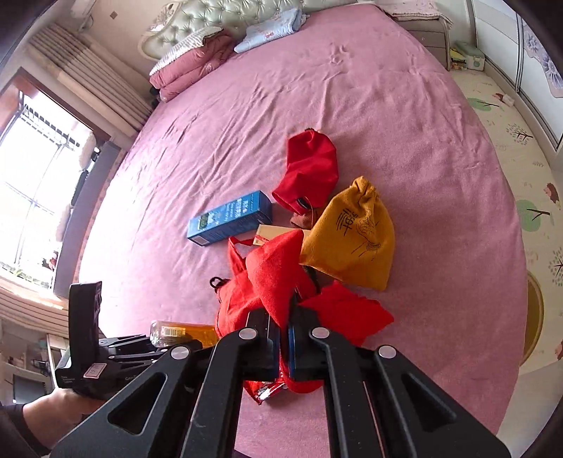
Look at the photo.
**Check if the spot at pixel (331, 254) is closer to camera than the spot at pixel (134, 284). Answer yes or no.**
Yes

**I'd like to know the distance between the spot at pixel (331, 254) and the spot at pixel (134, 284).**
60.3 cm

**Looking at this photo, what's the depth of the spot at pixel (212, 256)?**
42.3 cm

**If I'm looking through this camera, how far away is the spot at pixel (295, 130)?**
45.2 cm

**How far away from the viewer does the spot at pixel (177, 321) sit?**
40.8 cm

